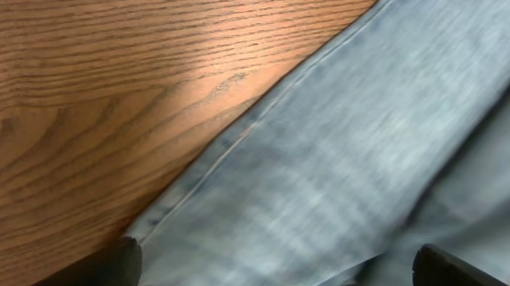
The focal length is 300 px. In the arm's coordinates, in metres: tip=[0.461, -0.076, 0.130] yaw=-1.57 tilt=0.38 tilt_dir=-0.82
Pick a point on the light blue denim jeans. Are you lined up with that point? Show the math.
Light blue denim jeans: at (374, 137)
Going straight down, the gripper lands at: (227, 159)
Gap right in the image ~ 0.124 m
Gap up in the image ~ 0.012 m
Image right, in the arm's axes = (cos(yaw), sin(yaw)) = (cos(-1.57), sin(-1.57)) = (0.001, -1.000)
Image up, in the arm's axes = (-sin(yaw), cos(yaw)) = (1.000, 0.001)
Move = gap right * image right + gap up * image up = 0.124 * (0.001, -1.000) + 0.012 * (1.000, 0.001) = (0.012, -0.124) m
Goal = tip + move = (0.461, -0.076) + (0.012, -0.124) = (0.473, -0.200) m
Distance to move = sqrt(0.012**2 + (-0.124)**2) = 0.125 m
Lined up (within 0.02 m)? 0.125 >= 0.02, so no
